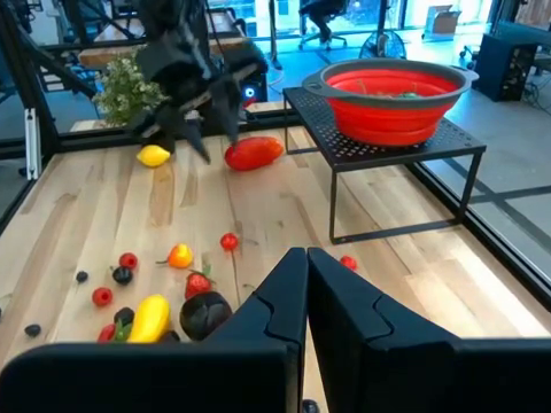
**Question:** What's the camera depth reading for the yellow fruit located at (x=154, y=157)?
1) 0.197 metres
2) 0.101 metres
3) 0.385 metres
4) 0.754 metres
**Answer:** 4

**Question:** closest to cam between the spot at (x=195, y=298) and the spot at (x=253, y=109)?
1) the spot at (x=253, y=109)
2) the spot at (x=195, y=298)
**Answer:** 2

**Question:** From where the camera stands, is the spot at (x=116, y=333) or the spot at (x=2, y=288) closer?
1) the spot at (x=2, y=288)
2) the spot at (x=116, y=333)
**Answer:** 2

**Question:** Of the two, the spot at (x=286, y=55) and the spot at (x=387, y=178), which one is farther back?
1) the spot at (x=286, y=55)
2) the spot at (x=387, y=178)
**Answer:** 1

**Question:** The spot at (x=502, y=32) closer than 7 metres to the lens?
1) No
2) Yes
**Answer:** 2

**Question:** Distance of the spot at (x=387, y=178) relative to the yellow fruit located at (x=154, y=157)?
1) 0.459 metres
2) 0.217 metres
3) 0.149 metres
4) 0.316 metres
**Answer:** 1

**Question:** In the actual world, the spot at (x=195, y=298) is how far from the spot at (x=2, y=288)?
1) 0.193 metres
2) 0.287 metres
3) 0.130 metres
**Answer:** 2

